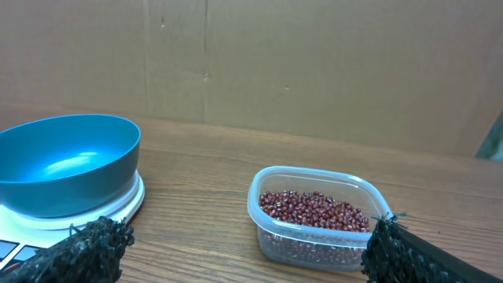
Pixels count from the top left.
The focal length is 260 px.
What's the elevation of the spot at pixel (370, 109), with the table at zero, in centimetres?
8.2
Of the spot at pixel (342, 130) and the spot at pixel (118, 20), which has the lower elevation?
spot at pixel (342, 130)
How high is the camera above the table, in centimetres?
25.1
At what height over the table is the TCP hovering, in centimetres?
17.8
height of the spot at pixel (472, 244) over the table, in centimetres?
0.0
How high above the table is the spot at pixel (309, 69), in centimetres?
15.4
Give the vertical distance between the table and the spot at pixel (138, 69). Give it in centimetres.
11.5
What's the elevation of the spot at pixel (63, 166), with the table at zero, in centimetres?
4.3
